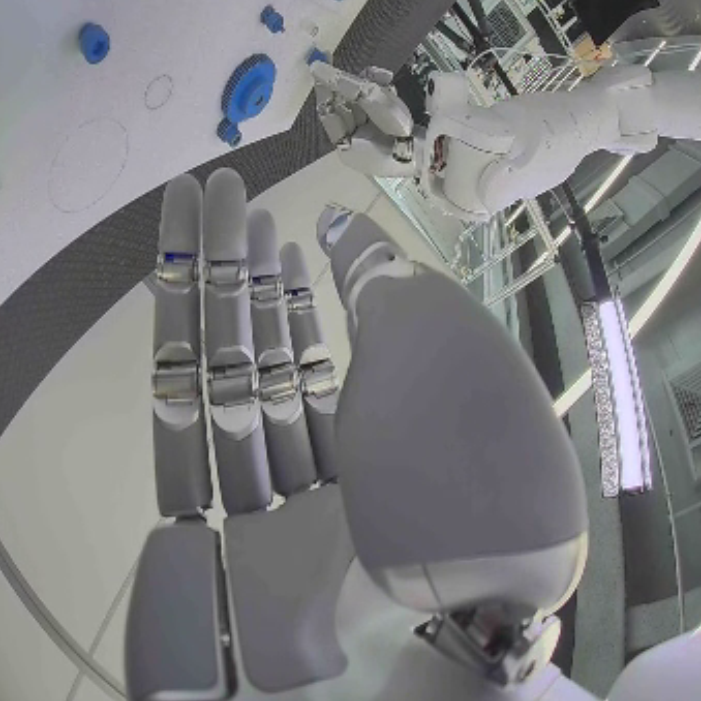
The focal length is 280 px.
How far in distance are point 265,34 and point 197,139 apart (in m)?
0.103

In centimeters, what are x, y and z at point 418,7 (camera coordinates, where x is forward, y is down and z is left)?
(32.3, -47.5, -11.3)

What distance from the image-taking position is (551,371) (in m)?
1.957

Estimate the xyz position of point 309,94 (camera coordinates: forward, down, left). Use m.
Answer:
(0.335, -0.298, 0.065)

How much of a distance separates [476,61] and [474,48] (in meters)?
0.029

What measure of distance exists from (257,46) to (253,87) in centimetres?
3.2

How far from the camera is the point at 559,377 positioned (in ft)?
6.183

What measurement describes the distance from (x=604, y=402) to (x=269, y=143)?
2.435 feet

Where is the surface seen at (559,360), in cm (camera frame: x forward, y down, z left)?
(192.9, 10.8, -173.6)

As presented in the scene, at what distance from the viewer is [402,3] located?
27.9cm

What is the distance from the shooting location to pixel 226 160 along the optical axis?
29.6cm

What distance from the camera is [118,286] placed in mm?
264

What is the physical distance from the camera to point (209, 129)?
22.0 cm

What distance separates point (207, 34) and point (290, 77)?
6.11 inches

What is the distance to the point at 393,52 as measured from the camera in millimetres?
431

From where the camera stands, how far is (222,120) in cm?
22.4

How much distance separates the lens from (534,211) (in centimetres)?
100.1

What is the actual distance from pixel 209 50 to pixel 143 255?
8.30 inches
